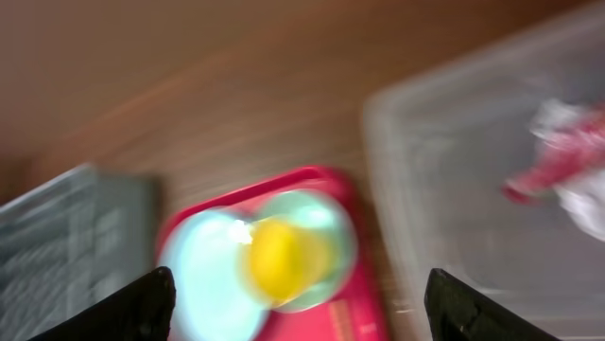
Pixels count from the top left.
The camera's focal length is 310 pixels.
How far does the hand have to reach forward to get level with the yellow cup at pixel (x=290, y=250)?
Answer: The yellow cup at pixel (x=290, y=250): 5.6 in.
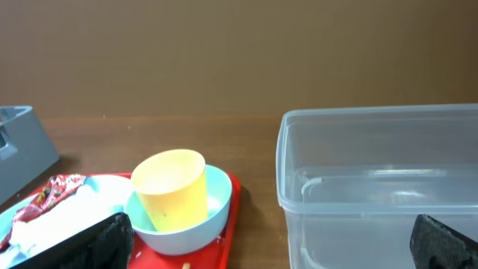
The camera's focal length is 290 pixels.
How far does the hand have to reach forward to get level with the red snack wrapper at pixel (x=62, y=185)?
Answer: The red snack wrapper at pixel (x=62, y=185): 10.0 in.
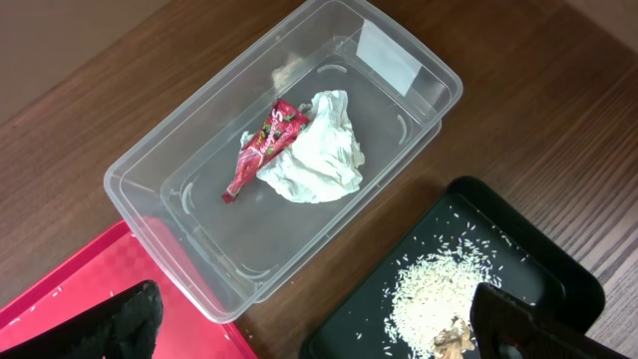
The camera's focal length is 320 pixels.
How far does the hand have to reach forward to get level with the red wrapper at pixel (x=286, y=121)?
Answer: The red wrapper at pixel (x=286, y=121): 11.8 in.
